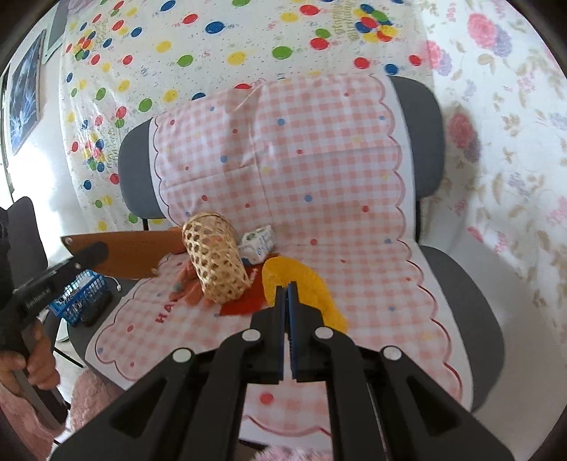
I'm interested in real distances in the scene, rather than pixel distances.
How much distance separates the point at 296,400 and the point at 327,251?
0.943ft

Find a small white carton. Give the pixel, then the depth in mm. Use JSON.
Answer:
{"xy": [256, 244], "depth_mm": 386}

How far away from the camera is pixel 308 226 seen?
0.46m

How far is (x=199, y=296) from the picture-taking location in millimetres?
323

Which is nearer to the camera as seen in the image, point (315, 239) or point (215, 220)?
point (215, 220)

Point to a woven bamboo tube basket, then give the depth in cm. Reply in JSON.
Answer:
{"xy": [214, 256], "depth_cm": 28.7}

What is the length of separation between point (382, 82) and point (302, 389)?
52.4 centimetres

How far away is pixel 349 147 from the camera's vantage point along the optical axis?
37.0cm

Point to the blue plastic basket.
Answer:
(76, 296)

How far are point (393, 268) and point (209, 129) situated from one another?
0.44 meters

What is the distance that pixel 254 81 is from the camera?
46.9 cm

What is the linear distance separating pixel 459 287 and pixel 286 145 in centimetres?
39.5

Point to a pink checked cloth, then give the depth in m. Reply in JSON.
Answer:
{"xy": [319, 184], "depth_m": 0.410}

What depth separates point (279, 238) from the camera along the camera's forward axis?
479 millimetres

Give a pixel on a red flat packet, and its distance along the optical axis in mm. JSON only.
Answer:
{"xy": [245, 301], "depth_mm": 308}

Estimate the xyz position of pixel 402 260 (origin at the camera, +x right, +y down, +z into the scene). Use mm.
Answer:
(217, 38, 356)

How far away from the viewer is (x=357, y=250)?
411 millimetres

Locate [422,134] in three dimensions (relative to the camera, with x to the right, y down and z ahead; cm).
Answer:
(27.0, -20.3, 32.4)

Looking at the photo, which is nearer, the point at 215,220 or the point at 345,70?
the point at 215,220

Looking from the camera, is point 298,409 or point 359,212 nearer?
point 298,409

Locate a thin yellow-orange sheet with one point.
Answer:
[301,287]

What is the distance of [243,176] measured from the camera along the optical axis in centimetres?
42.1

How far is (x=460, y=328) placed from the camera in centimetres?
20.0
